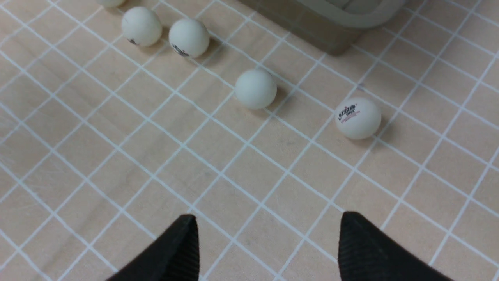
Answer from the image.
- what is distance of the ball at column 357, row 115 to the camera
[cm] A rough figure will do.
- The ball at column 357, row 115 sits about 31 cm away.
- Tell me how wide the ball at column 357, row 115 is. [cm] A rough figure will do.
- About 4 cm across.
